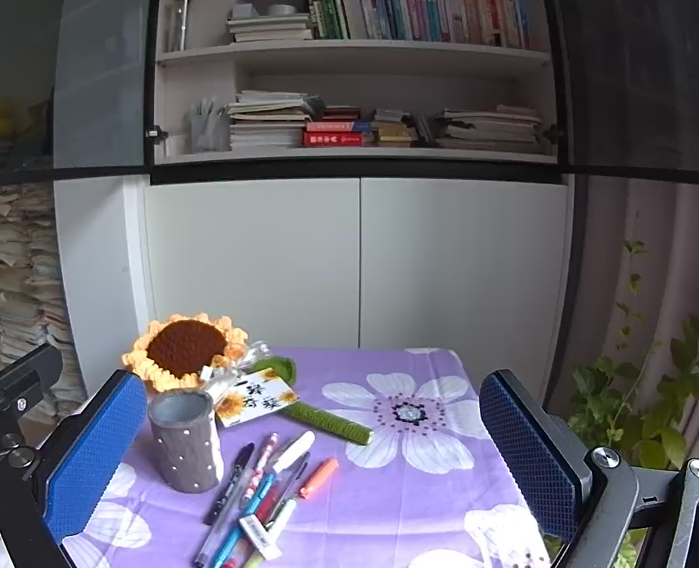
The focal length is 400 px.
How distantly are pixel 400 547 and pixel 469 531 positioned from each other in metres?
0.071

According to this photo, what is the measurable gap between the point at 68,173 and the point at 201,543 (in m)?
0.630

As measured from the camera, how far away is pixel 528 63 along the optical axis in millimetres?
849

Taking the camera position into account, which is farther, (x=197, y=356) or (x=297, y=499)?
(x=197, y=356)

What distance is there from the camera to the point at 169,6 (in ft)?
2.524

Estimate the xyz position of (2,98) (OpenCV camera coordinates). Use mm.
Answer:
(-519, -273, 374)

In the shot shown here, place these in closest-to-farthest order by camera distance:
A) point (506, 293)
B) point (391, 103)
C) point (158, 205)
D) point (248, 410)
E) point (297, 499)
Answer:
point (297, 499), point (248, 410), point (158, 205), point (506, 293), point (391, 103)

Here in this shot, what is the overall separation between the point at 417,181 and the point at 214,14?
0.681 meters

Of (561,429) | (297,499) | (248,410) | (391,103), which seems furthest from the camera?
(391,103)

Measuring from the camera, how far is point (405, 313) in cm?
93.9

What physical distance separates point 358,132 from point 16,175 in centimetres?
70.0

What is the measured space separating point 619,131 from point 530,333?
0.552 meters

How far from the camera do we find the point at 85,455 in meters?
0.072

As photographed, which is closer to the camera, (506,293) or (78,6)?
(78,6)

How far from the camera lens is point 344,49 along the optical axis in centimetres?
82.3

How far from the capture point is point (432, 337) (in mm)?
959

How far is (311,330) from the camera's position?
94.8 cm

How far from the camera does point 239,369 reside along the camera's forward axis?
560 millimetres

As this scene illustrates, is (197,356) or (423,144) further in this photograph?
(423,144)

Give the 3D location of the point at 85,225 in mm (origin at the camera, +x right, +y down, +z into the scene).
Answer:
(-640, -134, 804)

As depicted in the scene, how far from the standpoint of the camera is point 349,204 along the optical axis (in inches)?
34.10

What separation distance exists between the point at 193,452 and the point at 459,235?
0.731 m

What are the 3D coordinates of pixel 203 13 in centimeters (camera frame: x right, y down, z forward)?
(-36.7, -70.2, 80.2)
